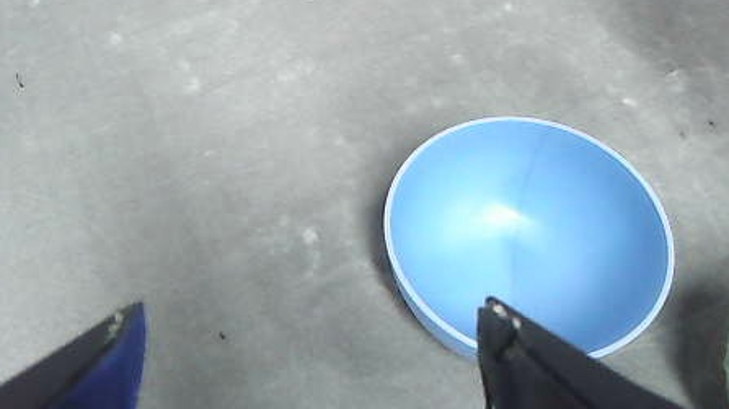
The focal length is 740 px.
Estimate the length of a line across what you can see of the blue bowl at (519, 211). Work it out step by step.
Actual size ≈ 14.7 cm
Edge pixels: (385, 237), (671, 237)
Size in the image = 671 − 385 = 286 px
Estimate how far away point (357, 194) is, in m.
0.497
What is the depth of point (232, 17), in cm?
59.8
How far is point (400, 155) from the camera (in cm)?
51.5
